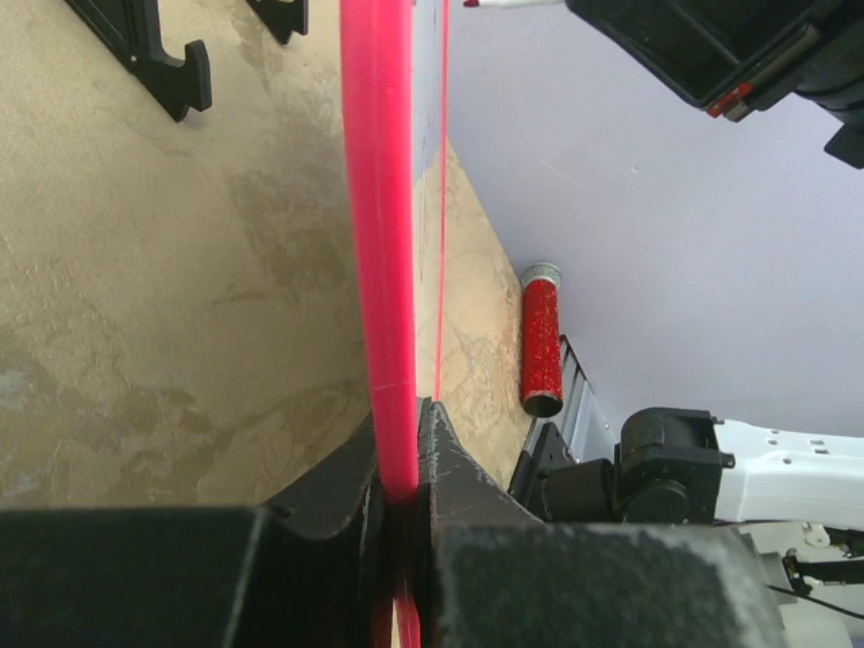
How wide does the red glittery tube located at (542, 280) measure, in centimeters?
roughly 3.7 cm
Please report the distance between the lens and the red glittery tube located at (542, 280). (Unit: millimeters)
roughly 645 mm
